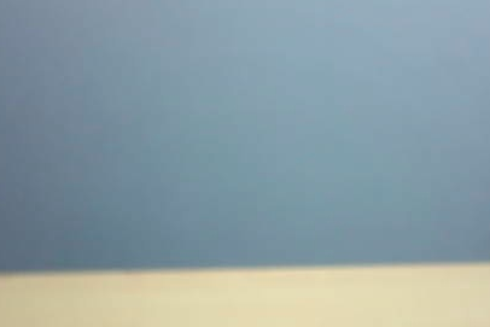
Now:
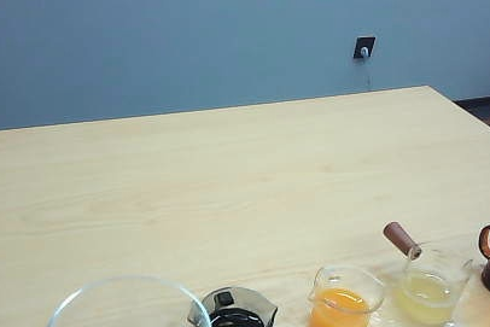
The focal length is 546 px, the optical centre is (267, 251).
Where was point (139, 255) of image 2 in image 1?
out of view
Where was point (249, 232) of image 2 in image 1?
out of view
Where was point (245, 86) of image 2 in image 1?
[386, 241]
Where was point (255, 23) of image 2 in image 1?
[401, 186]
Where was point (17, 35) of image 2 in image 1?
[193, 187]
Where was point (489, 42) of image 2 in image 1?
out of view
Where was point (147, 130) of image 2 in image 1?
[300, 282]
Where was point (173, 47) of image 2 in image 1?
[322, 203]
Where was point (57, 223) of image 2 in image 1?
out of view
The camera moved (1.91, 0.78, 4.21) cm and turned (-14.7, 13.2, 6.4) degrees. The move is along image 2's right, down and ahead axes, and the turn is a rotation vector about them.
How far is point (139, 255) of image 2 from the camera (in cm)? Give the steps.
Match in image 1: out of view, so can't triangulate
Depth by eye ~ 54.9 cm
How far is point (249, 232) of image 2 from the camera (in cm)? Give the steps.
Match in image 1: out of view, so can't triangulate
Depth by eye ~ 60.2 cm
